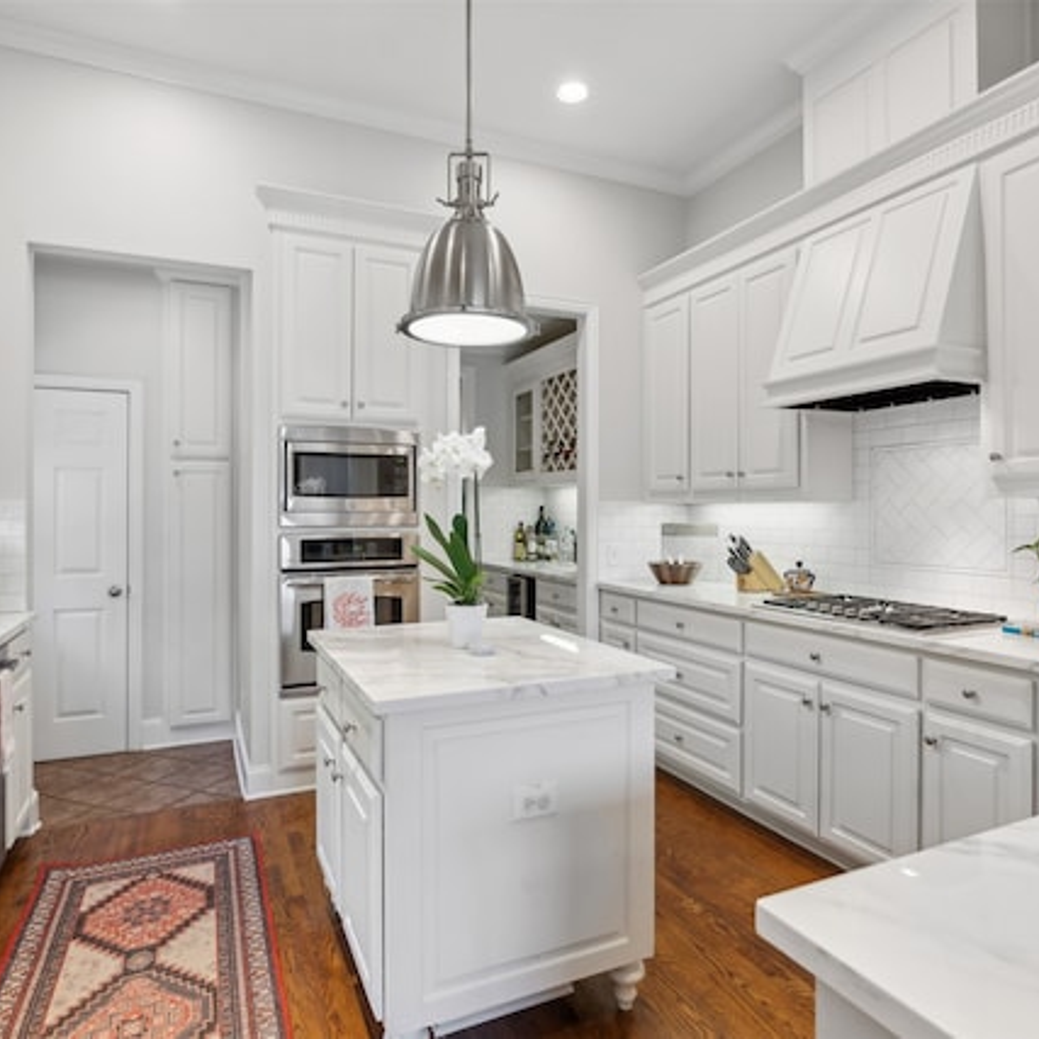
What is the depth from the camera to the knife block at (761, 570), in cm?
375.4
